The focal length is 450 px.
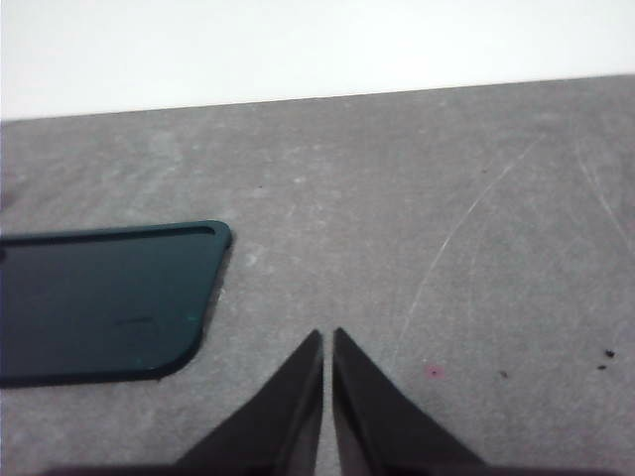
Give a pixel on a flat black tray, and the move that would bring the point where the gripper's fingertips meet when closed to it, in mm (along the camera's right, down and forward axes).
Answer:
[100, 302], offset (-160, 17, 195)

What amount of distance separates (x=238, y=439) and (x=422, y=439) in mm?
30

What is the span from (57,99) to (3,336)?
52.7 cm

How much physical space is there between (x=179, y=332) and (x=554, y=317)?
0.770ft

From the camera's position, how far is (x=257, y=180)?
470 millimetres

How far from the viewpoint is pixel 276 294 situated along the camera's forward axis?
31.8 centimetres

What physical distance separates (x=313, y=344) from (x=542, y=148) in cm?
45.6

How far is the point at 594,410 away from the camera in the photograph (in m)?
0.22

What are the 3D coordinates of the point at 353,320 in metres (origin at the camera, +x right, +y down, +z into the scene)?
(0.018, 0.055, 0.290)

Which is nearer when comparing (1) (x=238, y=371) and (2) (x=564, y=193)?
(1) (x=238, y=371)

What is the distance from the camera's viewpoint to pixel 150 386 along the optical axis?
0.26 metres

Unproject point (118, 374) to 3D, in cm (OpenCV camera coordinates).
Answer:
(-12.1, 8.1, 26.3)

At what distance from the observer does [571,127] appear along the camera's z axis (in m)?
0.52

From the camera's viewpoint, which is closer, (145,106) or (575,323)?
(575,323)

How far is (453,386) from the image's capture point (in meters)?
0.24

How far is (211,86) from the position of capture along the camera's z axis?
68.5cm

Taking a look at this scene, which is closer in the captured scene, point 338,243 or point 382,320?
point 382,320

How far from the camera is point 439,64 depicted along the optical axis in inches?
26.00
